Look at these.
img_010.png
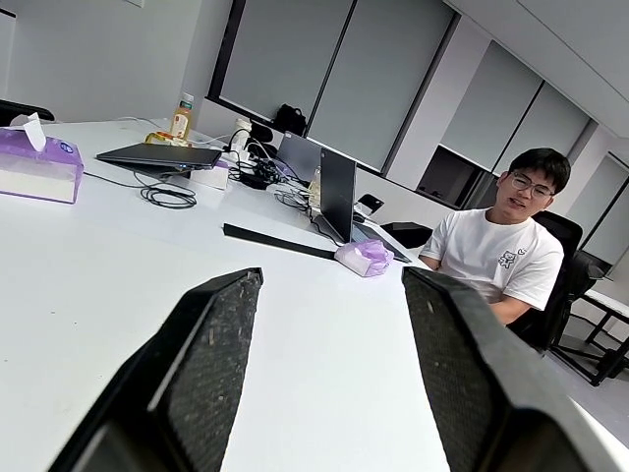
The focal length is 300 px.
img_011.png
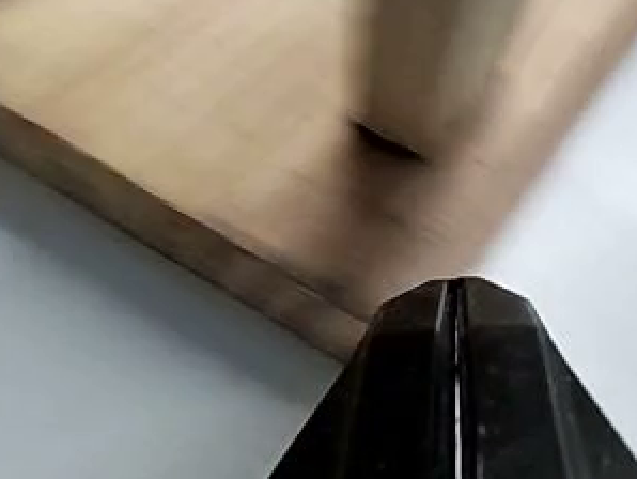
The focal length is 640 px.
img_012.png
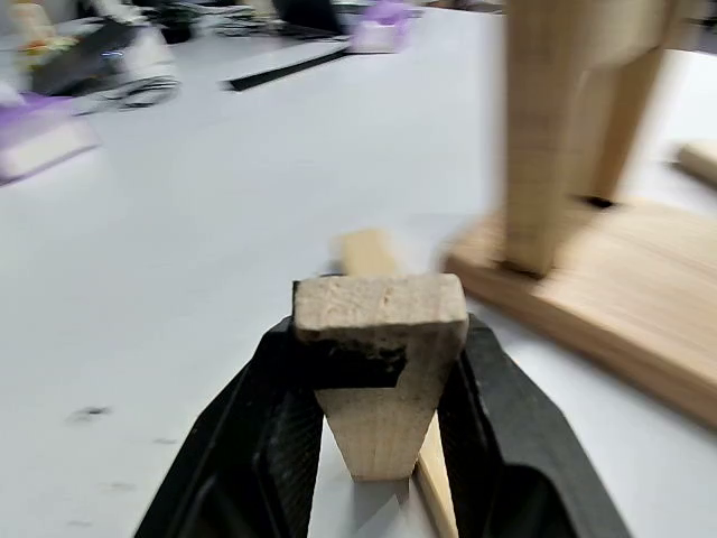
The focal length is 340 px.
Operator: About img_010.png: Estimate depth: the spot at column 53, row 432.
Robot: 7.0 inches
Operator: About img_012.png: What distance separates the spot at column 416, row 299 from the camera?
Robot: 2.5 inches
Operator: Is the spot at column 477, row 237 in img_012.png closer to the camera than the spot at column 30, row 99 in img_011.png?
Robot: no
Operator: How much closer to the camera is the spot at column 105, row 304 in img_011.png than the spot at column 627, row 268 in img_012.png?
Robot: 2.8 inches
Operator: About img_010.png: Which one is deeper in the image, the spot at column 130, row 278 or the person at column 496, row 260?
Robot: the person at column 496, row 260
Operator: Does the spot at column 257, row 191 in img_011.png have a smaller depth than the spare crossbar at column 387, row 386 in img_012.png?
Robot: no
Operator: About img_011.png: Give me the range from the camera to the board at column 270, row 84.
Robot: 5.0 inches
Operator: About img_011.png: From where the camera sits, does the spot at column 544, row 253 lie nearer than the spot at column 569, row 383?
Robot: no
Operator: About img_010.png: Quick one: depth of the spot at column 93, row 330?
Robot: 10.1 inches
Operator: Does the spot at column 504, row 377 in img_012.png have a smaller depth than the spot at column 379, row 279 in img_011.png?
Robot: yes
